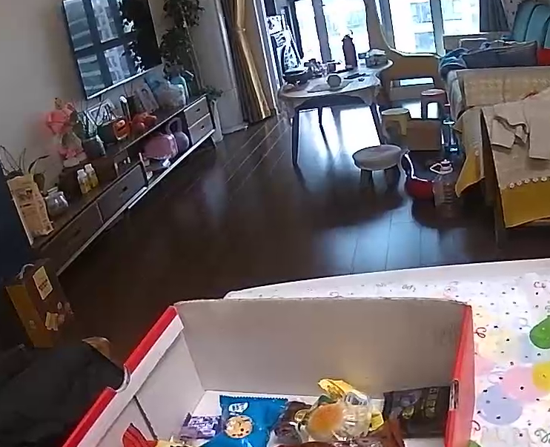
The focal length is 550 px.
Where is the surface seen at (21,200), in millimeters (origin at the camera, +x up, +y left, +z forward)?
(155, 1212, 2448)

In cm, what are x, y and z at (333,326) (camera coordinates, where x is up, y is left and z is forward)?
(-9.0, -5.1, 47.6)

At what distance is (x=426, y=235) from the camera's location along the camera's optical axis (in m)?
2.403

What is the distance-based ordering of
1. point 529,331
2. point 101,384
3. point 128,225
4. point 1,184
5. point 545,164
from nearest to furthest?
point 529,331 → point 101,384 → point 545,164 → point 1,184 → point 128,225

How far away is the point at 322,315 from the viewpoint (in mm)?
477

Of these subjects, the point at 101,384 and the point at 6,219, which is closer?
the point at 101,384

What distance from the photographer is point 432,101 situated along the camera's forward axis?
4272mm

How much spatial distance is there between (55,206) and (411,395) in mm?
2657

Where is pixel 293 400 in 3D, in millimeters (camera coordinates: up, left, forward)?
(-171, -16, 519)

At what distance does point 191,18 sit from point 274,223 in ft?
8.295

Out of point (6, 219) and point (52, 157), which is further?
point (52, 157)

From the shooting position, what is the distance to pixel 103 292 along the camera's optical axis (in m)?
2.629

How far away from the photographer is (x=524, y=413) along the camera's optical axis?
426 millimetres

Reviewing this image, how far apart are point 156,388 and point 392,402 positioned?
0.706 feet

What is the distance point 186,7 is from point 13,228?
283.0cm

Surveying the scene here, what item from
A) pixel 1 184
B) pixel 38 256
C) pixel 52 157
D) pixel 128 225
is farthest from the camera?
pixel 128 225

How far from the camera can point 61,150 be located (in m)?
3.161

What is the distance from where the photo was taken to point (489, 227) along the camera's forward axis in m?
2.326

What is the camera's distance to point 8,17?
275.9 cm

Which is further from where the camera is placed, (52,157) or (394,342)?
(52,157)

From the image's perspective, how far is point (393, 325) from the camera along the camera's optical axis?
453 mm

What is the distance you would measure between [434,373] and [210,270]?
2.140 m

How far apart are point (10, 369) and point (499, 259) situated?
81.36 inches
